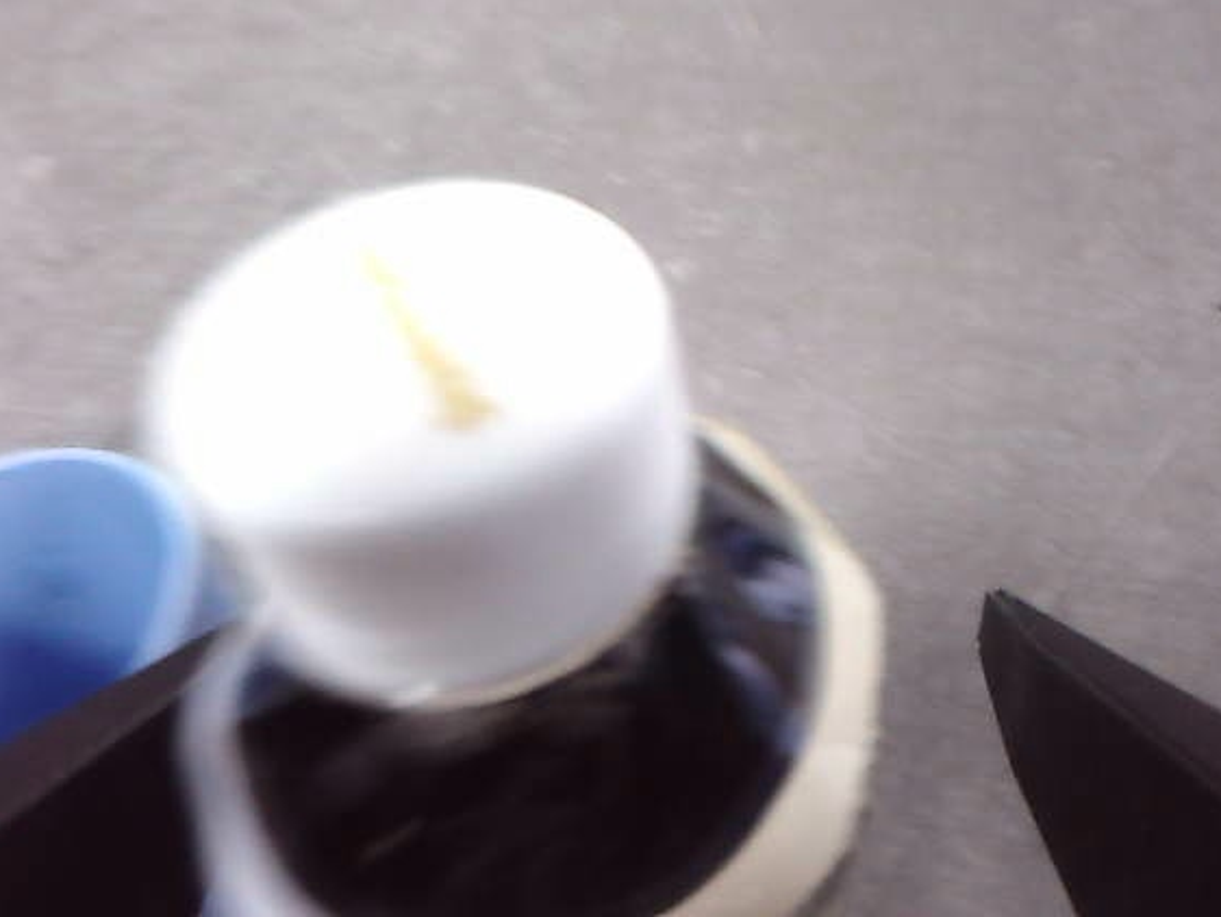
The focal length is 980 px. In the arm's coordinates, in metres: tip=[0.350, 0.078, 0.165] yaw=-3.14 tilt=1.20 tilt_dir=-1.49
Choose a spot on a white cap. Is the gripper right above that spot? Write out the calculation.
White cap: pixel (418, 405)
Where the gripper would land: (644, 627)
Error right in the image ≈ -0.006 m
Error up in the image ≈ -0.019 m (measured in the arm's xy plane; from this camera angle, the point appears above the landing spot)
Image right, in the arm's axes = (cos(yaw), sin(yaw)) = (cos(-3.14), sin(-3.14)) = (-1.000, -0.002)
Image up, in the arm's axes = (-sin(yaw), cos(yaw)) = (0.002, -1.000)
Move = error right × image right + error up × image up = -0.006 × (-1.000, -0.002) + (-0.019) × (0.002, -1.000) = (0.006, 0.019) m
New position = tip + move = (0.350, 0.078) + (0.006, 0.019) = (0.356, 0.097) m
Length of the move = √(0.006² + 0.019²) = 0.01992 m
Lined up (within 0.02 m)? 0.01992 < 0.02, so yes
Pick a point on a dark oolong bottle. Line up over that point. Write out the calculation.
Dark oolong bottle: pixel (555, 661)
Where the gripper would land: (644, 627)
Error right in the image ≈ -0.001 m
Error up in the image ≈ -0.027 m
Image right, in the arm's axes = (cos(yaw), sin(yaw)) = (cos(-3.14), sin(-3.14)) = (-1.000, -0.002)
Image up, in the arm's axes = (-sin(yaw), cos(yaw)) = (0.002, -1.000)
Move = error right × image right + error up × image up = -0.001 × (-1.000, -0.002) + (-0.027) × (0.002, -1.000) = (0.001, 0.027) m
New position = tip + move = (0.350, 0.078) + (0.001, 0.027) = (0.351, 0.105) m
Length of the move = √(0.001² + 0.027²) = 0.027 m
Lined up before moving (within 0.02 m)? 0.027 ≥ 0.02, so no
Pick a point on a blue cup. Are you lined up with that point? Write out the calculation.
Blue cup: pixel (66, 581)
Where the gripper would land: (644, 627)
Error right in the image ≈ -0.134 m
Error up in the image ≈ 0.056 m
Image right, in the arm's axes = (cos(yaw), sin(yaw)) = (cos(-3.14), sin(-3.14)) = (-1.000, -0.002)
Image up, in the arm's axes = (-sin(yaw), cos(yaw)) = (0.002, -1.000)
Move = error right × image right + error up × image up = -0.134 × (-1.000, -0.002) + 0.056 × (0.002, -1.000) = (0.134, -0.056) m
New position = tip + move = (0.350, 0.078) + (0.134, -0.056) = (0.484, 0.022) m
Length of the move = √(0.134² + (-0.056)²) = 0.145 m
Lined up (within 0.02 m)? 0.145 ≥ 0.02, so no
